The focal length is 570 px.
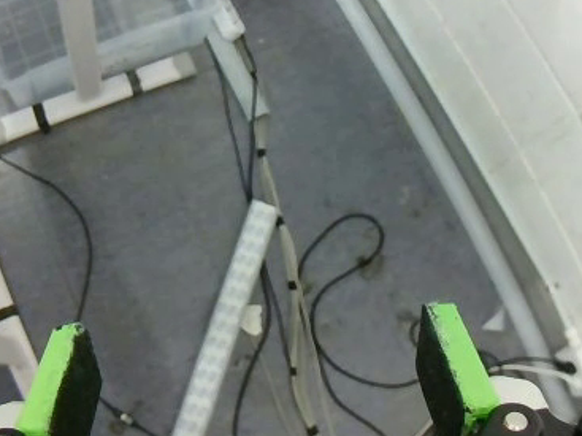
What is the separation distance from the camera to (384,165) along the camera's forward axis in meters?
1.37

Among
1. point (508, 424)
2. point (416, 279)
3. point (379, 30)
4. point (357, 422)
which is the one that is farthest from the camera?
point (379, 30)

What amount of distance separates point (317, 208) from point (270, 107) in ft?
0.87

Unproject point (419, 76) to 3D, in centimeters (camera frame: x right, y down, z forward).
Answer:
(32.1, -34.9, 138.6)

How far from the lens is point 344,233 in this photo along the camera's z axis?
1302 millimetres

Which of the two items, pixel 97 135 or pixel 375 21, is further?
pixel 375 21

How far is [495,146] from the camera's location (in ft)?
4.13

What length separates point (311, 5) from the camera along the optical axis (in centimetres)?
144.9

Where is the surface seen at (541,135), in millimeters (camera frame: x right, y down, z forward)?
(521, -166, 1116)

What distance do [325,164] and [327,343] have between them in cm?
41.0

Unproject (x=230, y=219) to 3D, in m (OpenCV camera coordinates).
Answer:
(-0.131, 0.004, 1.255)

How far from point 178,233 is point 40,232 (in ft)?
0.99

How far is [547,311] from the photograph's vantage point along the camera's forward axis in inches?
50.55

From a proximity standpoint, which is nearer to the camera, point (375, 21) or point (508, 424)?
point (508, 424)

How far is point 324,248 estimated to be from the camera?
1282 mm

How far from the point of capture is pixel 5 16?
49.19 inches

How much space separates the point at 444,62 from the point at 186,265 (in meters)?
0.75

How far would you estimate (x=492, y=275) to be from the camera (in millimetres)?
1353

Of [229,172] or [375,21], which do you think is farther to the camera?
[375,21]

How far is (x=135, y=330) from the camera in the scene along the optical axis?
1.15 m

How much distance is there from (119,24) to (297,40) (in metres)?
0.45

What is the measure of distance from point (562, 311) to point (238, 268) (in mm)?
761

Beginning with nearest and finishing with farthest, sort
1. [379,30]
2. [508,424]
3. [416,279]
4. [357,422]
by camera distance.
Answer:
1. [508,424]
2. [357,422]
3. [416,279]
4. [379,30]
